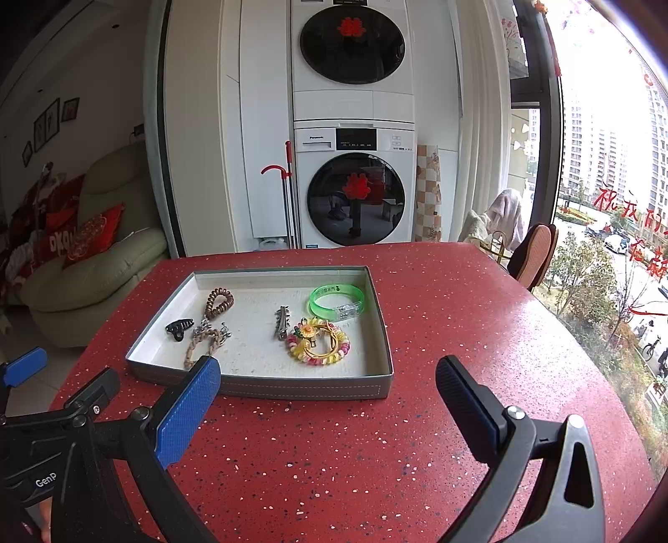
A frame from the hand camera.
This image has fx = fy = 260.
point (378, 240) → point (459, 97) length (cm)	102.7
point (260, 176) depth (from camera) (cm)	118.5
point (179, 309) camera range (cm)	34.5
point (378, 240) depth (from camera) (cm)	133.9
